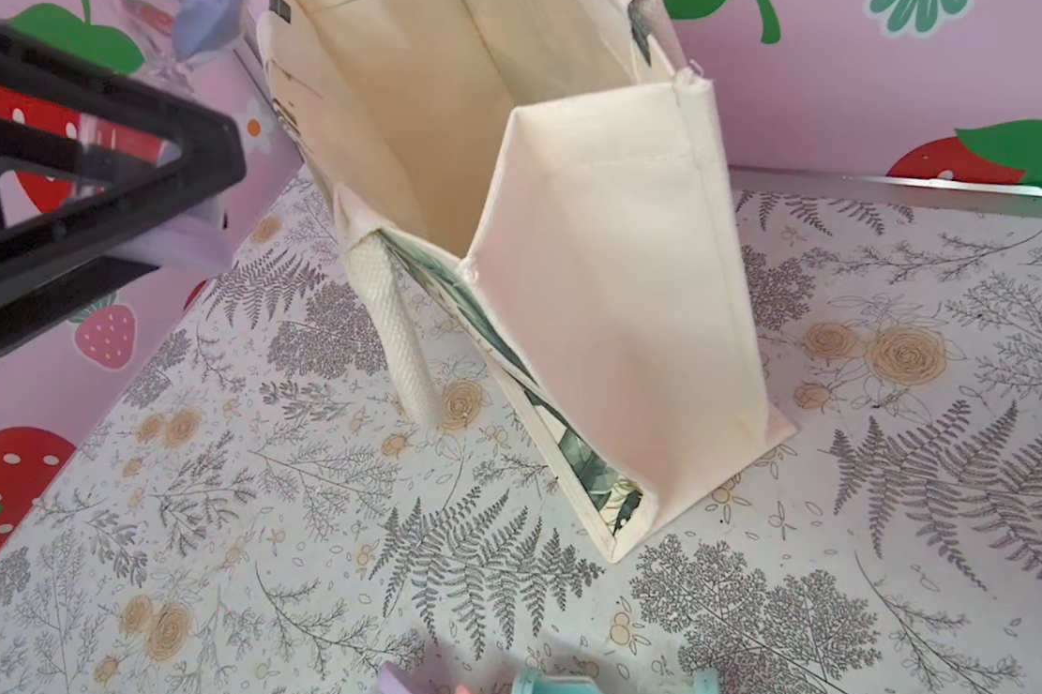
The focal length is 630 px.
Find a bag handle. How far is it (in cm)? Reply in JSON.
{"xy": [365, 257], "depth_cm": 22.7}
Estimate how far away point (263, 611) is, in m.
0.452
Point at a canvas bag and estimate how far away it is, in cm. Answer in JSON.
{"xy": [590, 218], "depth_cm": 24.3}
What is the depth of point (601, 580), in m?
0.376
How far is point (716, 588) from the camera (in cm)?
35.0
